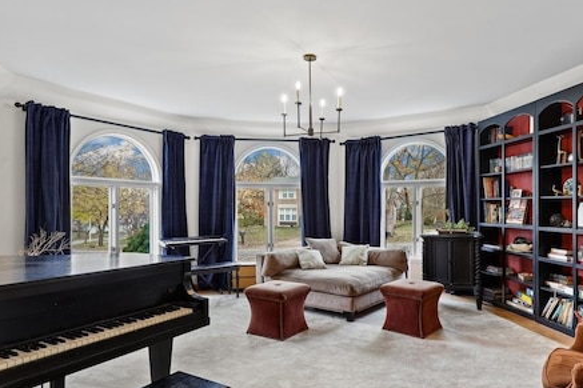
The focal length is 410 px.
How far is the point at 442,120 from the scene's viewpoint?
230 inches

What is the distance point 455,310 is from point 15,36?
5164mm

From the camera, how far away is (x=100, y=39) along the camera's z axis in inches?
133

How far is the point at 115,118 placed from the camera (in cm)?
560

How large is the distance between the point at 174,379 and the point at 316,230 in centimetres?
463

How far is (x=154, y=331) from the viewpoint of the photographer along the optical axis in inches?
79.9

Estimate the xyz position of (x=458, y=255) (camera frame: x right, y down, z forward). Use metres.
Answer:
(2.11, 0.78, 4.96)

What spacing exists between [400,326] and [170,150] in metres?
4.05

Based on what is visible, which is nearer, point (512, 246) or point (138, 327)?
point (138, 327)

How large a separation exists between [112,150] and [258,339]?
11.3 feet

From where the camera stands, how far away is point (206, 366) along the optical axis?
3251mm

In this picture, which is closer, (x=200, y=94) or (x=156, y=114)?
(x=200, y=94)

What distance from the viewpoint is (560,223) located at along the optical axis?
4147 millimetres

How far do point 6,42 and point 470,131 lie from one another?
203 inches

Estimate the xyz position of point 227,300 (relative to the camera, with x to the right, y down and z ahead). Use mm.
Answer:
(-868, 1476, 5602)

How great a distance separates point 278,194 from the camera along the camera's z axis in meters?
6.79

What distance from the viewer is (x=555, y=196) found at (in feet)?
13.5

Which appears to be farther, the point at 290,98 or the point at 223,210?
the point at 223,210

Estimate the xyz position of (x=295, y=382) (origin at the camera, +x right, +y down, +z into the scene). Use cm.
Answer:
(3, 136, 290)

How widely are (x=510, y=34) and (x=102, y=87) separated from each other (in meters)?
4.17

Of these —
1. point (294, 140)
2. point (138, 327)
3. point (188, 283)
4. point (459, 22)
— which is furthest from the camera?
point (294, 140)

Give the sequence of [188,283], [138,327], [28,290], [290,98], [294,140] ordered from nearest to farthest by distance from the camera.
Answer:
[28,290]
[138,327]
[188,283]
[290,98]
[294,140]

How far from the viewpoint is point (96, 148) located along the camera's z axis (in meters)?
5.54
